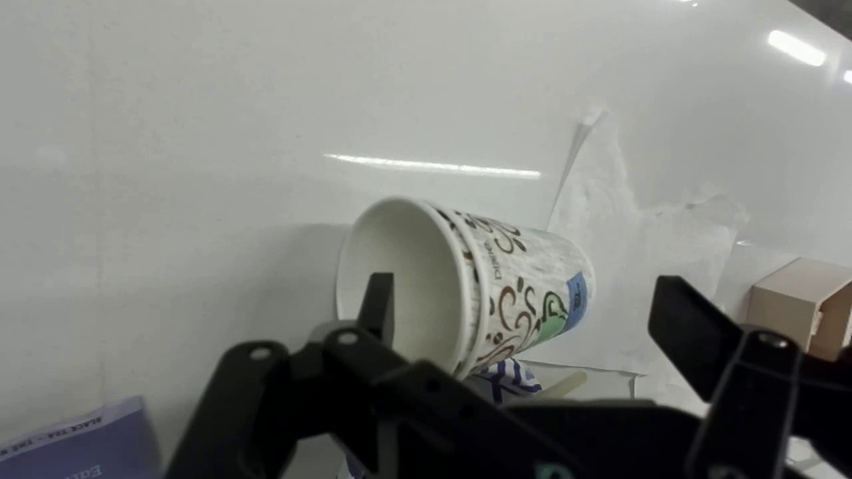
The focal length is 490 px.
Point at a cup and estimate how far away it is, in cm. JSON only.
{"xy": [510, 285], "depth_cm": 20.7}
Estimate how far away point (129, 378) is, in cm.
20.2
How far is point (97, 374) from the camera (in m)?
0.195
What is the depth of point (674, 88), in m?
0.373
